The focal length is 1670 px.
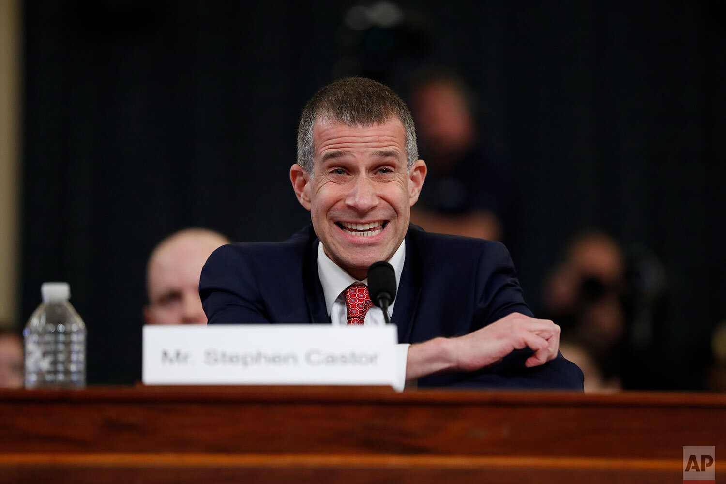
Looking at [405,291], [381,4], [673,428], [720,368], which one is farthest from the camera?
[381,4]

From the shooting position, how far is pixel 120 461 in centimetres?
216

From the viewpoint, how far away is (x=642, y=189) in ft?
32.8

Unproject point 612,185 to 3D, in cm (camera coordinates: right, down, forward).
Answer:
(149, -34, 1002)

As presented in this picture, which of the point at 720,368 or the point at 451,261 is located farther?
the point at 720,368

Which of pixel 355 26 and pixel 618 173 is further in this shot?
pixel 618 173

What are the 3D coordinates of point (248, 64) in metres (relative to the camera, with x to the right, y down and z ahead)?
(-0.69, -1.07, 10.12)

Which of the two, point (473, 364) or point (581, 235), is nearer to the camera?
point (473, 364)

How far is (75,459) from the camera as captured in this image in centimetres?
218

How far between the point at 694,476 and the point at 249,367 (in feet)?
2.09

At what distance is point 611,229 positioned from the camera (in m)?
9.90

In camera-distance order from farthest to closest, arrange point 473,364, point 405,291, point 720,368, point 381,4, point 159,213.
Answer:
point 159,213, point 381,4, point 720,368, point 405,291, point 473,364

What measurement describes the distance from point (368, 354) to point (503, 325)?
2.30 ft

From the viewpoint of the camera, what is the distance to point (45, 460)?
2184 mm

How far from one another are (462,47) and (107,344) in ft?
9.06

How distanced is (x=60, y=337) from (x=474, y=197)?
184 inches

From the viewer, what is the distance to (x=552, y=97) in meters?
10.0

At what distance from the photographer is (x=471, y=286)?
359cm

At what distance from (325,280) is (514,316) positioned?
0.78m

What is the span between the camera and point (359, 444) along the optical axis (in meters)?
2.17

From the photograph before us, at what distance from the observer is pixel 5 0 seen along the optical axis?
32.6 ft

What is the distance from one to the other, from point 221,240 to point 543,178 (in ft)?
15.3

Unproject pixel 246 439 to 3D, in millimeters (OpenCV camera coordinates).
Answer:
(-152, 259, 2189)
